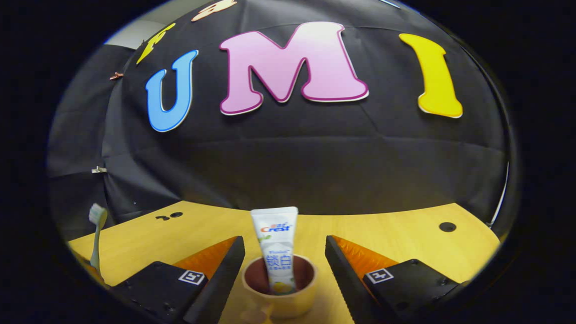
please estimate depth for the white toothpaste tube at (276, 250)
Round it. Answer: 14 centimetres
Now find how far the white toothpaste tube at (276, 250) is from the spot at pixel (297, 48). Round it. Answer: 44 centimetres
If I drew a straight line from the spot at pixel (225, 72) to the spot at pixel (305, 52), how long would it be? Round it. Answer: 21 centimetres
